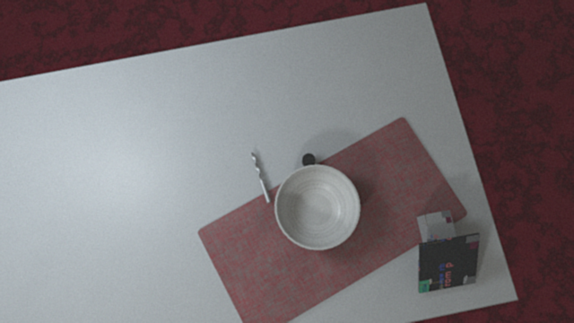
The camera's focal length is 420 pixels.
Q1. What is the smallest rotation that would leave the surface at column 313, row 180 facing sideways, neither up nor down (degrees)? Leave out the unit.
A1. 44

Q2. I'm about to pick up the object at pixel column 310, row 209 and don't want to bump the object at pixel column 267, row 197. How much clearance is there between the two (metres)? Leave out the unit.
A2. 0.026

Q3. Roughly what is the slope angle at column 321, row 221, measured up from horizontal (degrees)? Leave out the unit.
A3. 1

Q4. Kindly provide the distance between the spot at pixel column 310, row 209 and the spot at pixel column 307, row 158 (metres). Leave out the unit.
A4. 0.090

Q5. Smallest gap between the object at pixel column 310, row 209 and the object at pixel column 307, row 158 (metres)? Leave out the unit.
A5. 0.016

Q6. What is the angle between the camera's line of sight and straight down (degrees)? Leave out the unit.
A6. 13

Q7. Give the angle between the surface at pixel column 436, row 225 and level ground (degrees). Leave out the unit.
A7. 0

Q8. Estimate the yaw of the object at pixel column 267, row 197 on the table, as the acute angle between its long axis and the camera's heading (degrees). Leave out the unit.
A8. 16

